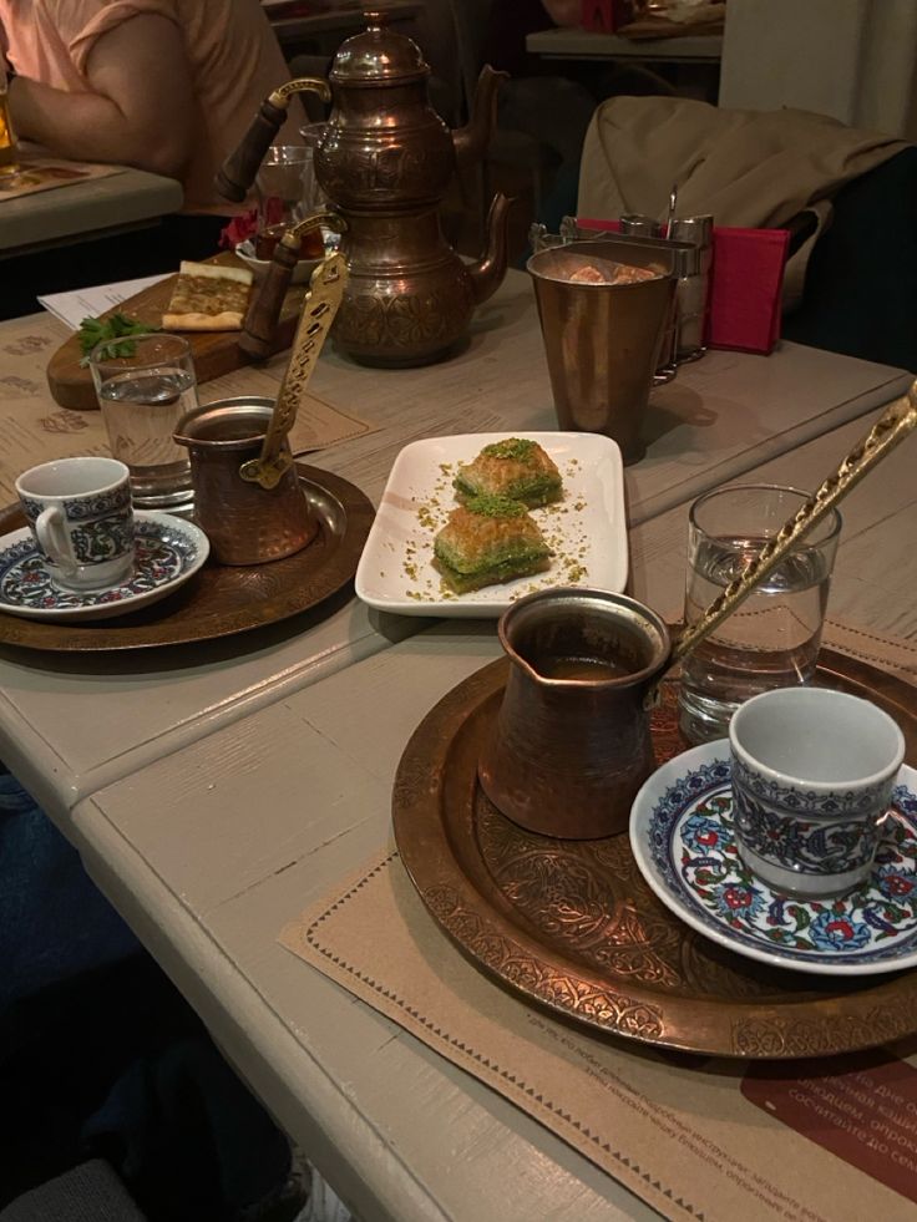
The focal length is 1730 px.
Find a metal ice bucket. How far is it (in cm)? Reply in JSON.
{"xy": [599, 341], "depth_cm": 90.5}
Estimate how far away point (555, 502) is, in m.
0.880
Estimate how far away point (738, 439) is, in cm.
97.0
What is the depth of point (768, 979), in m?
0.595
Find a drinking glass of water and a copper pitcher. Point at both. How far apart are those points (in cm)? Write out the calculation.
Drinking glass of water: pixel (761, 617), depth ≈ 70.8 cm
Copper pitcher: pixel (573, 713), depth ≈ 62.6 cm
Difference in the image plane ≈ 8.9 cm
Depth difference = 70.8 - 62.6 = 8.2 cm
Straight-line distance = sqrt(difference in the image plane^2 + depth difference^2) = sqrt(8.9^2 + 8.2^2) = 12.1 cm
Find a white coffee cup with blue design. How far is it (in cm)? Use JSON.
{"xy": [811, 786], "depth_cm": 57.9}
